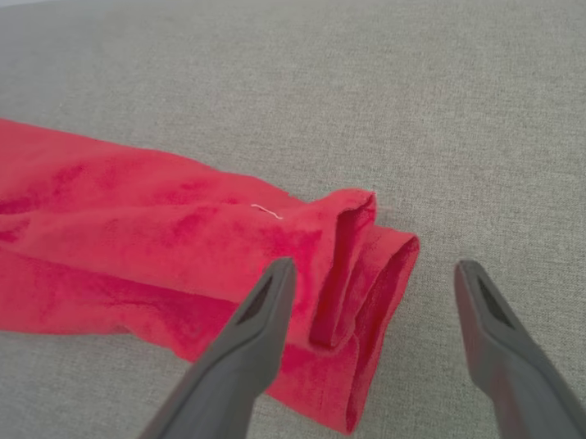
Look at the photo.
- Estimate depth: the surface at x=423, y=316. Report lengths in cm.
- 18.8 cm
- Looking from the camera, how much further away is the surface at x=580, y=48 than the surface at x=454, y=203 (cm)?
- 3.2 cm
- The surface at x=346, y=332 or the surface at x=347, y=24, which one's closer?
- the surface at x=346, y=332
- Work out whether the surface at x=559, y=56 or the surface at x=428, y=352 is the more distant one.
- the surface at x=559, y=56
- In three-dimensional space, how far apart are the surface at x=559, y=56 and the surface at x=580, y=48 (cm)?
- 1.7 cm
